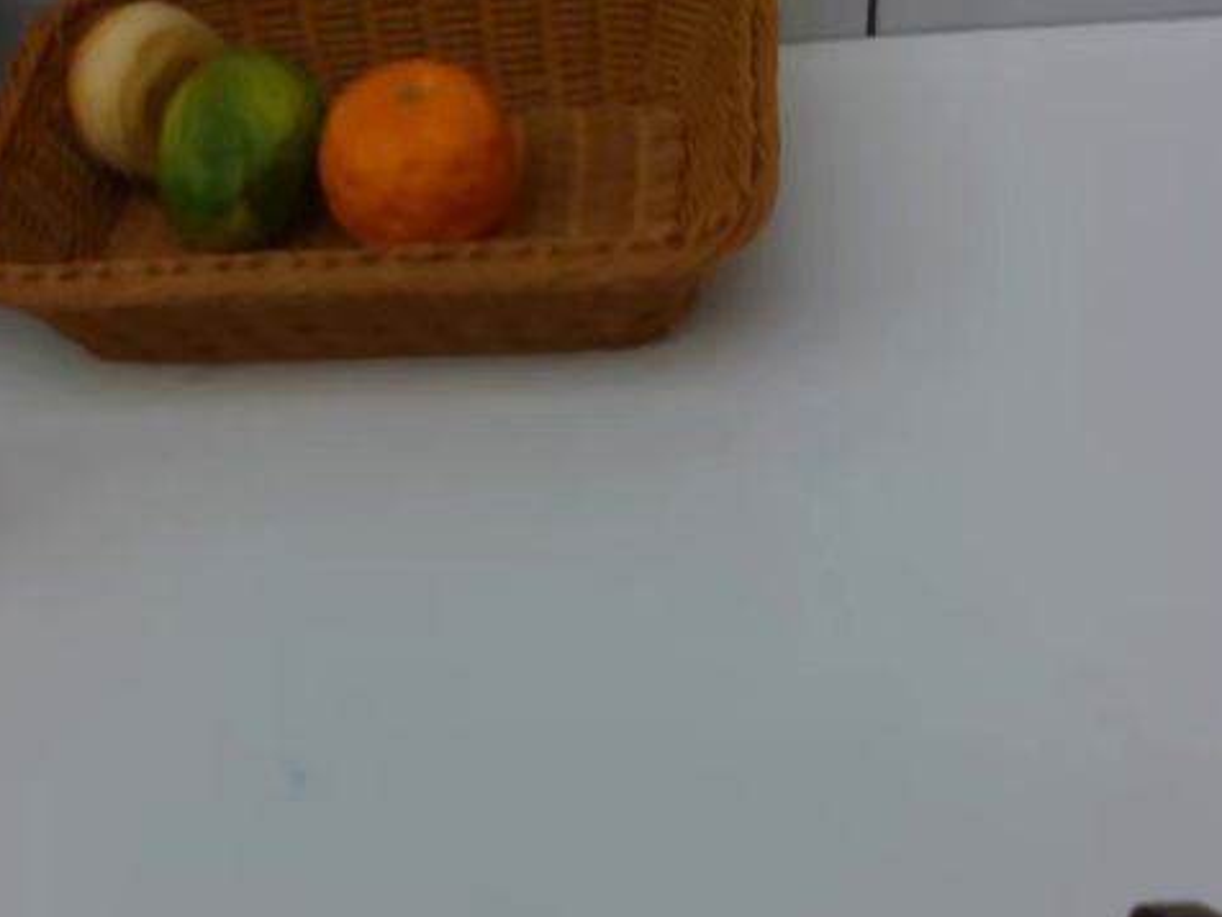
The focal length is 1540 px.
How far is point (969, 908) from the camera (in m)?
0.411
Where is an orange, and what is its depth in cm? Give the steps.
Position in the image: (414, 139)
Opposite edges: (322, 151), (512, 151)
Apparent span = 512 - 322 = 190 px
Actual span ~ 7.0 cm
Distance from the camera = focal length * actual span / apparent span = 1540 * 7.0 / 190 = 56.7 cm
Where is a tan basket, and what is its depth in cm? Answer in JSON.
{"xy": [637, 83], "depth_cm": 63.4}
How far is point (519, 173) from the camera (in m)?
0.622
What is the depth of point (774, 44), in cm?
55.7
